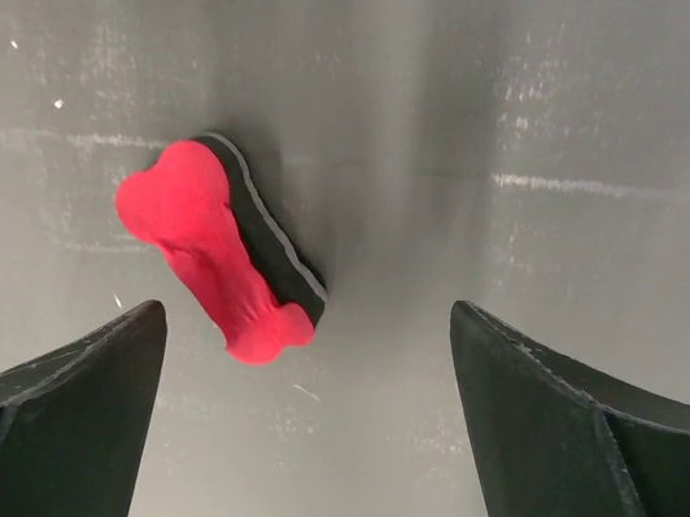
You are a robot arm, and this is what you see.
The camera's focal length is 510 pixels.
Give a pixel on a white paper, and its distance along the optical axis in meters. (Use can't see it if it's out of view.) can't see it
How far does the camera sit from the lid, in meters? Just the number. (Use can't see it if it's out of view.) can't see it
